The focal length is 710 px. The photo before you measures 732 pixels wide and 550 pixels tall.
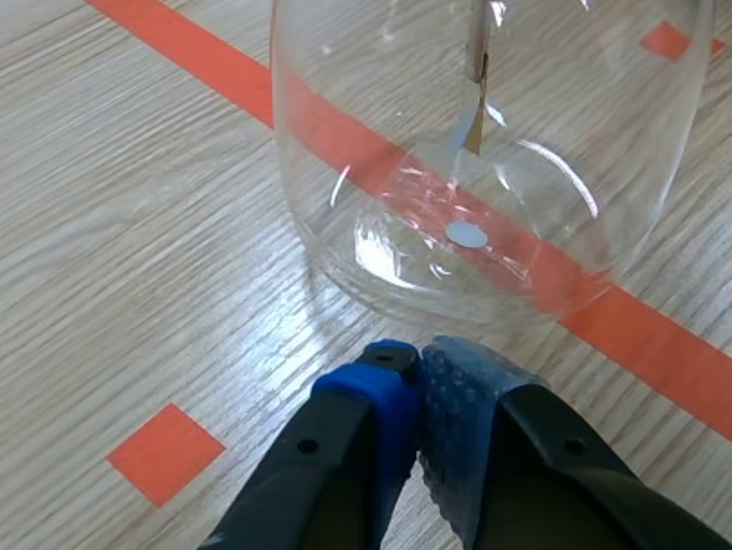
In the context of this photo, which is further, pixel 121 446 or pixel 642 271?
pixel 642 271

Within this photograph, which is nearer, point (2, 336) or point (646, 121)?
point (2, 336)

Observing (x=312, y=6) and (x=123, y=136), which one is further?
(x=312, y=6)

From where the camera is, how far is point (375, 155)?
0.220 meters

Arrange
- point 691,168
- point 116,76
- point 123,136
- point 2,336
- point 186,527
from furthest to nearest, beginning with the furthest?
point 116,76 > point 123,136 > point 691,168 > point 2,336 > point 186,527

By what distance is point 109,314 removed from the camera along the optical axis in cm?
18.9

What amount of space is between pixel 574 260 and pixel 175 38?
172 millimetres

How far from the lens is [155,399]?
17.1 cm

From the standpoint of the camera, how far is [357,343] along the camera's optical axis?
0.178 meters

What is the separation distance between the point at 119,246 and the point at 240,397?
6.6 cm

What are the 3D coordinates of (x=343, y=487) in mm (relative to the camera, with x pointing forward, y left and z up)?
(107, 3, -33)

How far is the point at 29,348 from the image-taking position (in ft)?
0.601

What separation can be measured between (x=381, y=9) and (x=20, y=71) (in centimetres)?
13.4

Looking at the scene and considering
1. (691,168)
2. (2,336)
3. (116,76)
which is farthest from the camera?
(116,76)

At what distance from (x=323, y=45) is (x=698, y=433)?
180 mm

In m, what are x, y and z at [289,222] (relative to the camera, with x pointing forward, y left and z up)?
(0.206, 0.022, 0.015)

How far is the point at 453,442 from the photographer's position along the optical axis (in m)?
0.133

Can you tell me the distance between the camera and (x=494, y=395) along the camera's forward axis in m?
0.122

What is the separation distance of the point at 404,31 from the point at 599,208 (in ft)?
0.348

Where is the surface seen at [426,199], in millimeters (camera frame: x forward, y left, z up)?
(207, -17, 21)

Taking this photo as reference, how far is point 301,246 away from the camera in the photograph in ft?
0.657

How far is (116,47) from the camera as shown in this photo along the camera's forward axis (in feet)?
0.887

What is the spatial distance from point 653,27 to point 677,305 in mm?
124
